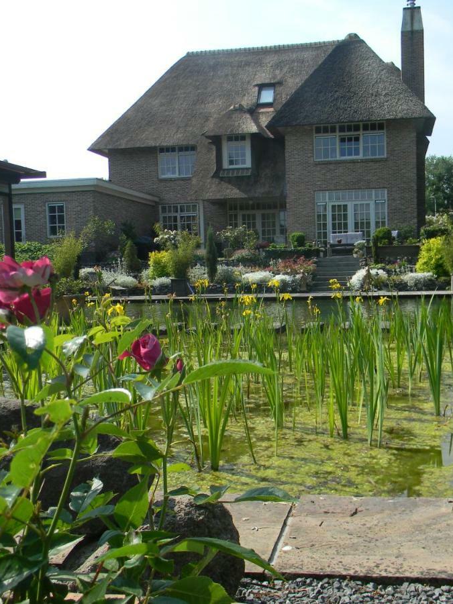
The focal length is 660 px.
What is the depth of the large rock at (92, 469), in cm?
171.6
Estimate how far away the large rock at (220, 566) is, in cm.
148.3
